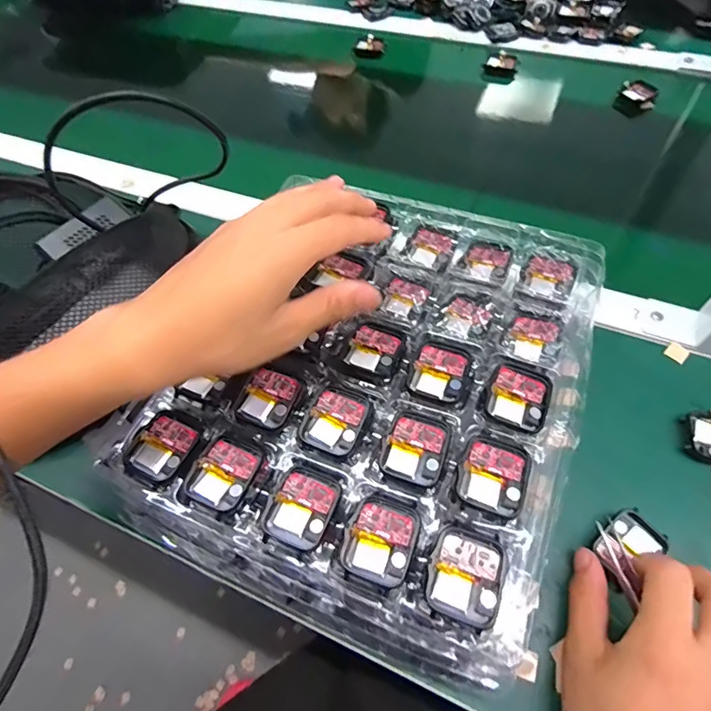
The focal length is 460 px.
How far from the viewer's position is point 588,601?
0.274m

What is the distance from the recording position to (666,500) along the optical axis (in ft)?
1.075

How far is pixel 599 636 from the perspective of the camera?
0.259 m

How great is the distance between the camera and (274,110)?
1288 millimetres

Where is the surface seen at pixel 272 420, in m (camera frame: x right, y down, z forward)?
(-0.054, 0.042, 0.298)

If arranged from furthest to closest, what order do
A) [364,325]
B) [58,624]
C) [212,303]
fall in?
[58,624] → [364,325] → [212,303]

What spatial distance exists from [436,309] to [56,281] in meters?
0.277

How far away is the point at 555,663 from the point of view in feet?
0.916

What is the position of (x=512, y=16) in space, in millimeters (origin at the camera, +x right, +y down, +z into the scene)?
(232, -502, 660)

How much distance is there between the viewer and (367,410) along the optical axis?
0.963 ft

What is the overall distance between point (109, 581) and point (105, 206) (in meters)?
0.904

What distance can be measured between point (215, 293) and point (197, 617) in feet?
3.082

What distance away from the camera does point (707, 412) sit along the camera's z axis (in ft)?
1.104

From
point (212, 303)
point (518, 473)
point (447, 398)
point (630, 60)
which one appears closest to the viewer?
point (212, 303)

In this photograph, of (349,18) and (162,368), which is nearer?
(162,368)

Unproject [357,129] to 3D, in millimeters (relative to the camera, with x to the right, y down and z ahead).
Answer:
(6, -650, 1293)

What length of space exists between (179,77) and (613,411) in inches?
37.55

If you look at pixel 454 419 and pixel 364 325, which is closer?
pixel 454 419

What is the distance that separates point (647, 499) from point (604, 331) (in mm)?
142

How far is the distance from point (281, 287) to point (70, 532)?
41.83 inches

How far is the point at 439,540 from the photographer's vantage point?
250 mm

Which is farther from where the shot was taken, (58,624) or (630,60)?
(58,624)

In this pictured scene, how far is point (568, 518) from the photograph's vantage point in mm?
361
